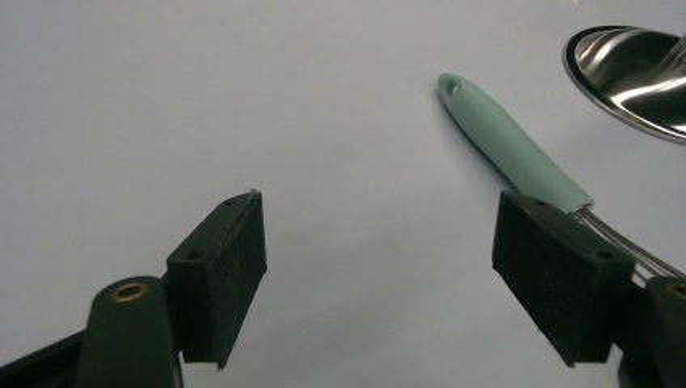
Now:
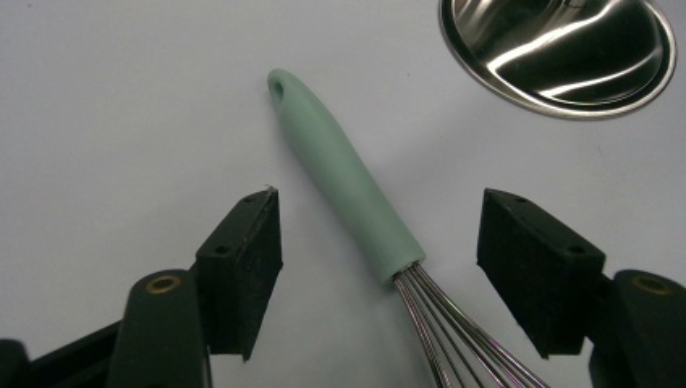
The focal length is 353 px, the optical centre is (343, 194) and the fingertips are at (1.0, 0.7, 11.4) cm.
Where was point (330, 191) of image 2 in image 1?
[502, 158]
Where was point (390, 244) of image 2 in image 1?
[562, 191]
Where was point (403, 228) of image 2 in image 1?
[569, 184]
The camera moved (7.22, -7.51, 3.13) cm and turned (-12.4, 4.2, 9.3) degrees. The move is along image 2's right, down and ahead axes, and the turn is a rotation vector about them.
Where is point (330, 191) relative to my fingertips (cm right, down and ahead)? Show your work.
In image 1: (502, 158)
Lens distortion: small
Corrected for the turn = (502, 158) rotated by (12.4, -4.2, -9.3) degrees = (465, 56)
Disparity in x = 465 - 330 = 135 px
Pixels from centre = 465 - 343 = 122 px
Depth = (focal length * move right - pixels from centre * move ahead) / disparity = (353 * 7.22 - 122 * 3.13) / 135 = (2548.66 - 381.86) / 135 = 2166.8 / 135 = 16.1 cm
Right of the camera = (x - centre x) * depth / focal length = (330 - 343) * 16.1 / 353 = -0.6 cm
Down from the camera = (y - centre y) * depth / focal length = (191 - 194) * 16.1 / 353 = -0.1 cm
From the fingertips = (right, down, depth) - fingertips = (-0.6, -0.1, 16.1) - (1.0, 0.7, 11.4) = (-1.6, -0.8, 4.7) cm
Between the fingers? no
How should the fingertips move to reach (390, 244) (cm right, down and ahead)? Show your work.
In image 1: (562, 191)
Lens distortion: small
Corrected for the turn = (562, 191) rotated by (12.4, -4.2, -9.3) degrees = (525, 82)
Disparity in y = 82 - 244 = -162 px
Pixels from centre = 82 - 194 = -112 px
Depth = (focal length * move down - pixels from centre * move ahead) / disparity = (353 * (-7.51) - (-112) * 3.13) / (-162) = (-2651.03 - (-350.56)) / (-162) = -2300.47 / (-162) = 14.2 cm
Right of the camera = (x - centre x) * depth / focal length = (390 - 343) * 14.2 / 353 = 1.9 cm
Down from the camera = (y - centre y) * depth / focal length = (244 - 194) * 14.2 / 353 = 2.0 cm
From the fingertips = (right, down, depth) - fingertips = (1.9, 2.0, 14.2) - (1.0, 0.7, 11.4) = (0.9, 1.3, 2.8) cm
Between the fingers? no
